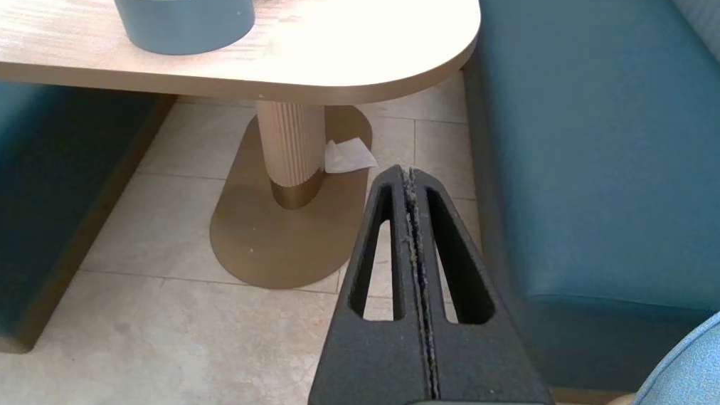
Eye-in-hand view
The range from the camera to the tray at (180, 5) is fourteen inches.
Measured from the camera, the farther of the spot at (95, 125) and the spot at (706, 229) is the spot at (95, 125).
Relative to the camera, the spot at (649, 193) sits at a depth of twenty-seven inches.
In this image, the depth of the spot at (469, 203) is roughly fifty inches.
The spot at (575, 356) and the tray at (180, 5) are twenty-nine inches apart.
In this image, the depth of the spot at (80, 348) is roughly thirty-eight inches.
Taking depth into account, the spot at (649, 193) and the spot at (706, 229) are four inches apart.
